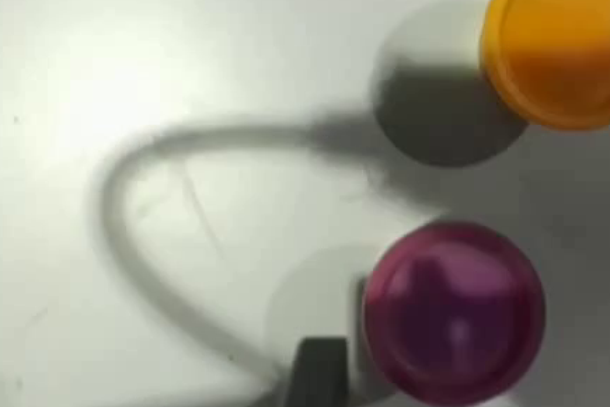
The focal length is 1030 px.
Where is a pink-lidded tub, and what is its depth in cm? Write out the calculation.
Position in the image: (455, 313)
Edges: (355, 315), (546, 315)
Size in the image = 546 - 355 = 191 px
Actual size ≈ 5.2 cm
Depth = focal length · actual size / size in the image = 1030 · 5.2 / 191 = 28.0 cm
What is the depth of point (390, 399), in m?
0.340
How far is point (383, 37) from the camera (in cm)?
32.7
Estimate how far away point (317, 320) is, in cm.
33.4
